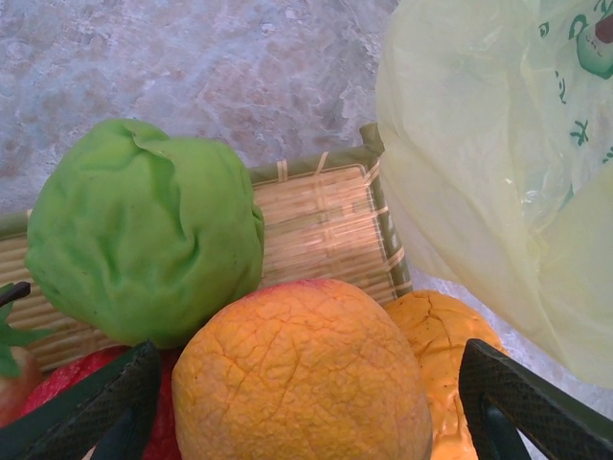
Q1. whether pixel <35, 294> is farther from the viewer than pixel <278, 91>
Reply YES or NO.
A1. NO.

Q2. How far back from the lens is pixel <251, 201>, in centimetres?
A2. Roughly 11.4 cm from the viewpoint.

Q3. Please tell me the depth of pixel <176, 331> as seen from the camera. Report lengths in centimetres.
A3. It's roughly 10.1 cm from the lens.

